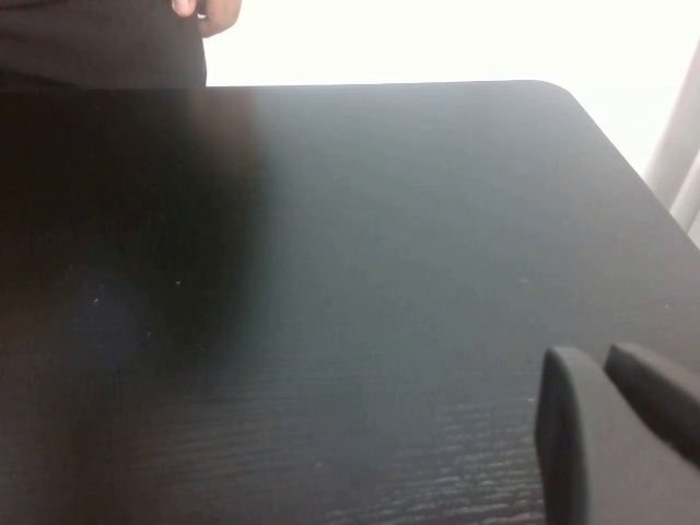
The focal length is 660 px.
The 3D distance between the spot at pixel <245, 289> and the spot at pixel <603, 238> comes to 9.8 in.
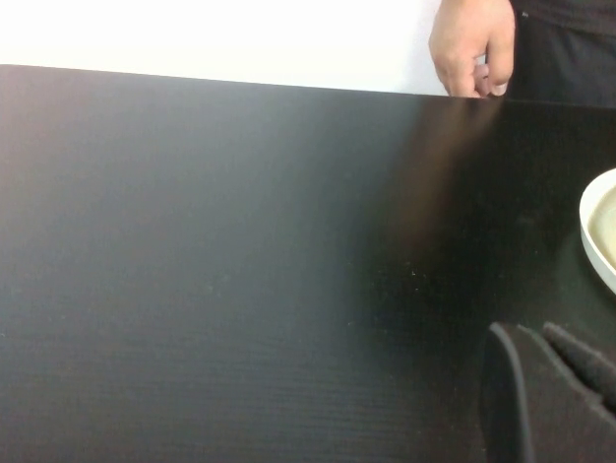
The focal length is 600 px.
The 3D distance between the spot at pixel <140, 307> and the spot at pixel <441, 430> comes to 7.2 in.
